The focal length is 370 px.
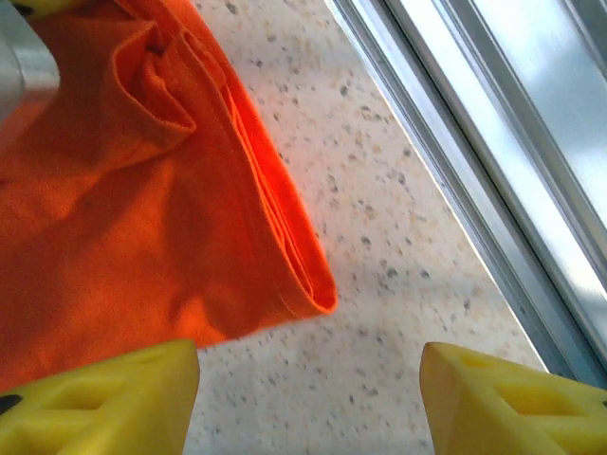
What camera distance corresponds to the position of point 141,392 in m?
0.066

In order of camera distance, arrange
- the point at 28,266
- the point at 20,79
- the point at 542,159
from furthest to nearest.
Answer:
the point at 28,266 > the point at 542,159 > the point at 20,79

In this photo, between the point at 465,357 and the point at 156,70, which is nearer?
the point at 465,357

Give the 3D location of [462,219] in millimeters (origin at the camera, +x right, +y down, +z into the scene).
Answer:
(59, -3, 137)

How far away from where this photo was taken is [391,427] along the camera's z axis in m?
0.166

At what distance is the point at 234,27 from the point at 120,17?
43 millimetres

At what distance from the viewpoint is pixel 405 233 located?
0.144 meters

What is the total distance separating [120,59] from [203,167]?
1.83 inches

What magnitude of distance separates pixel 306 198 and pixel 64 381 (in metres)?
0.102

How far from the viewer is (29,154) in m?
0.157

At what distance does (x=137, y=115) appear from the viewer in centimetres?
13.0

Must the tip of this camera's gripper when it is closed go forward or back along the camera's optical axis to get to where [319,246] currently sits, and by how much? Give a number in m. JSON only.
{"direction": "forward", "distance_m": 0.059}

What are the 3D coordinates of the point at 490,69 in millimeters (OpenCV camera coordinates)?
(63, -53, 123)

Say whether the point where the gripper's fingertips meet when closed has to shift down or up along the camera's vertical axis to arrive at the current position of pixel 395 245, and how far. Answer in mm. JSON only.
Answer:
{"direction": "up", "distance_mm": 27}

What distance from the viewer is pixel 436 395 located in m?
0.083

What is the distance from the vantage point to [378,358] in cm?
15.9

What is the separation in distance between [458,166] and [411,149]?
0.71 inches

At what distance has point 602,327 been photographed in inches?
5.24

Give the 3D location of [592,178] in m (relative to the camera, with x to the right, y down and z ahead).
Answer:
(0.098, -0.016, 0.124)

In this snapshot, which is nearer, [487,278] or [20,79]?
[20,79]

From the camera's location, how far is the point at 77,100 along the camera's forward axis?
5.68 inches

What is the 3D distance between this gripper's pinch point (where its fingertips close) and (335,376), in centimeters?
8.2

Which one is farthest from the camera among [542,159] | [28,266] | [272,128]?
[28,266]

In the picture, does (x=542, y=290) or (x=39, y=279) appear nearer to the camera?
(x=542, y=290)

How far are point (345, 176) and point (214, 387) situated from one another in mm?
125

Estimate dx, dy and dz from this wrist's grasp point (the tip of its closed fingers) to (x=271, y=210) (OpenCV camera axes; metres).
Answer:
(-0.014, -0.041, 0.053)

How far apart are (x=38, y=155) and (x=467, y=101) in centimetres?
17.4
